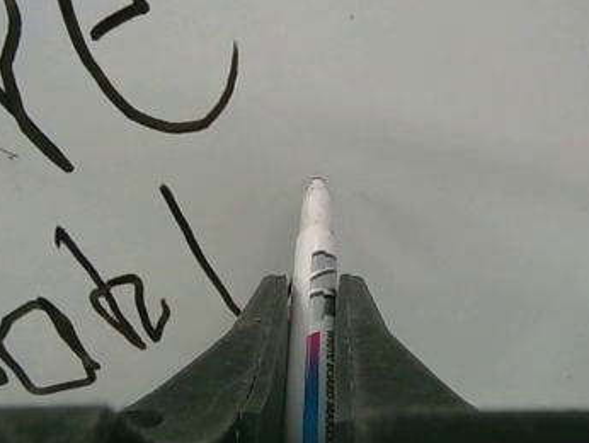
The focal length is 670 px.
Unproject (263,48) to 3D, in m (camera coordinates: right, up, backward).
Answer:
(-0.009, 0.048, -0.187)

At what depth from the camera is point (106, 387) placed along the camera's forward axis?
0.228 meters

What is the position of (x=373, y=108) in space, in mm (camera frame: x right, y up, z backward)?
(24, 34, -200)

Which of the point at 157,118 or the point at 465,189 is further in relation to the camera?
the point at 465,189

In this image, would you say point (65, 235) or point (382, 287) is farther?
point (382, 287)

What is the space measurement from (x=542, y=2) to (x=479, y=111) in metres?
0.037

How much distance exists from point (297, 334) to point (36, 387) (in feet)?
0.435

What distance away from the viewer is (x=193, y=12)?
0.590 feet

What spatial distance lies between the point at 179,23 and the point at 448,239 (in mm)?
112

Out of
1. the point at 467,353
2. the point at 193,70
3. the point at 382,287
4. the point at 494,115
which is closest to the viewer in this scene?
the point at 193,70

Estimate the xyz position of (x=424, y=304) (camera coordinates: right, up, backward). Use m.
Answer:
(0.046, -0.029, -0.236)

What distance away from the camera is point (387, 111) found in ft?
0.660

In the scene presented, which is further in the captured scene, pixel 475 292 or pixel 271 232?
pixel 475 292

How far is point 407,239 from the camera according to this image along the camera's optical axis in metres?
0.223

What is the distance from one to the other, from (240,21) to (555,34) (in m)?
0.096

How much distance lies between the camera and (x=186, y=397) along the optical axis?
0.085 m

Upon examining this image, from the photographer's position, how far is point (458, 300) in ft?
0.781

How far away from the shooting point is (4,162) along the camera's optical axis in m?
0.190

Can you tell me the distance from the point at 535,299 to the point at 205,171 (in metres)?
0.132

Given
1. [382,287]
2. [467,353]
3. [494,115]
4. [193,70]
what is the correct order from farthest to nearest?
[467,353] > [382,287] > [494,115] > [193,70]

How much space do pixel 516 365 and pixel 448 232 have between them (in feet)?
0.233

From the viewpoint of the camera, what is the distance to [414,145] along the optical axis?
208 millimetres

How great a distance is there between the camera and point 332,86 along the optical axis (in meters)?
0.195
